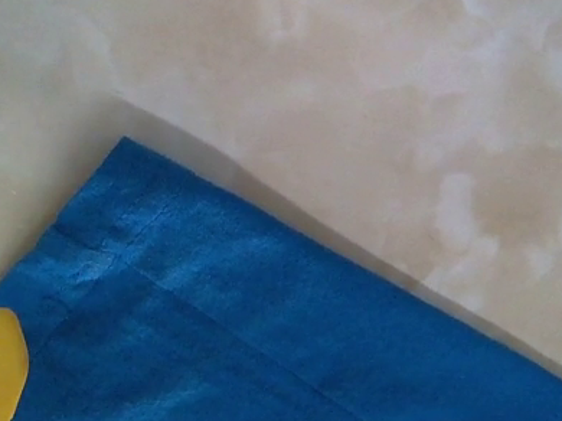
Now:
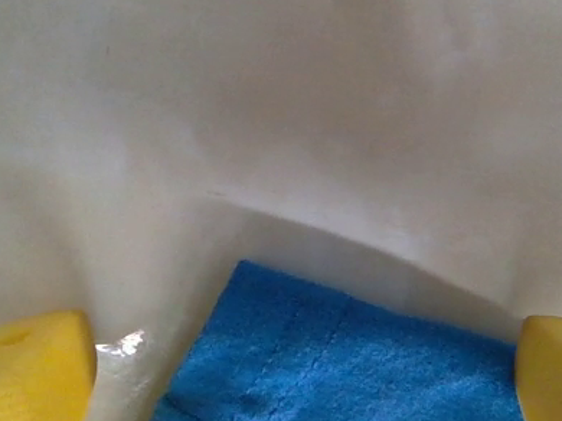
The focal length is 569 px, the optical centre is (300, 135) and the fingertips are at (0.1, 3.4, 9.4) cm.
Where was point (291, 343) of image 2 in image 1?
[152, 190]
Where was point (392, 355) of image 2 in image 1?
[216, 212]
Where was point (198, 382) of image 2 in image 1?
[82, 212]
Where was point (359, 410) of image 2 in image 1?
[188, 251]
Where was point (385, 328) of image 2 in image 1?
[214, 193]
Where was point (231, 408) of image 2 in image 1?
[102, 233]
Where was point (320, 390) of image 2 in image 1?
[164, 231]
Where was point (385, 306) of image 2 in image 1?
[216, 183]
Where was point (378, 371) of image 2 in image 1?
[205, 222]
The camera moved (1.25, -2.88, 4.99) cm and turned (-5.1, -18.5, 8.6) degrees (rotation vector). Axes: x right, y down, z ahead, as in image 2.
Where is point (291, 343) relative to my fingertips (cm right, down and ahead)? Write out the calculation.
Match in image 1: (152, 190)
Lens distortion: small
Corrected for the turn = (152, 190) rotated by (5.1, 18.5, -8.6) degrees = (344, 145)
Disparity in y = 145 - 343 = -198 px
Pixels from centre = 145 - 135 = 10 px
Depth = (focal length * move down - pixels from centre * move ahead) / disparity = (569 * (-2.88) - 10 * 4.99) / (-198) = (-1638.72 - 49.9) / (-198) = -1688.62 / (-198) = 8.5 cm
Right of the camera = (x - centre x) * depth / focal length = (291 - 300) * 8.5 / 569 = -0.1 cm
Down from the camera = (y - centre y) * depth / focal length = (343 - 135) * 8.5 / 569 = 3.1 cm
From the fingertips = (right, down, depth) - fingertips = (-0.1, 3.1, 8.5) - (0.1, 3.4, 9.4) = (-0.2, -0.3, -0.9) cm
If I closed now, would that point be between the fingertips? yes
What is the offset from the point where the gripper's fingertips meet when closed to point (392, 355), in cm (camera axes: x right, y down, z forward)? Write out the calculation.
Match in image 1: (216, 212)
Lens distortion: small
Corrected for the turn = (216, 212) rotated by (5.1, 18.5, -8.6) degrees = (409, 159)
Disparity in y = 159 - 355 = -196 px
Pixels from centre = 159 - 135 = 24 px
Depth = (focal length * move down - pixels from centre * move ahead) / disparity = (569 * (-2.88) - 24 * 4.99) / (-196) = (-1638.72 - 119.76) / (-196) = -1758.48 / (-196) = 9.0 cm
Right of the camera = (x - centre x) * depth / focal length = (392 - 300) * 9.0 / 569 = 1.5 cm
Down from the camera = (y - centre y) * depth / focal length = (355 - 135) * 9.0 / 569 = 3.5 cm
From the fingertips = (right, down, depth) - fingertips = (1.5, 3.5, 9.0) - (0.1, 3.4, 9.4) = (1.4, 0.1, -0.4) cm
If I closed now, would that point be between the fingertips? yes
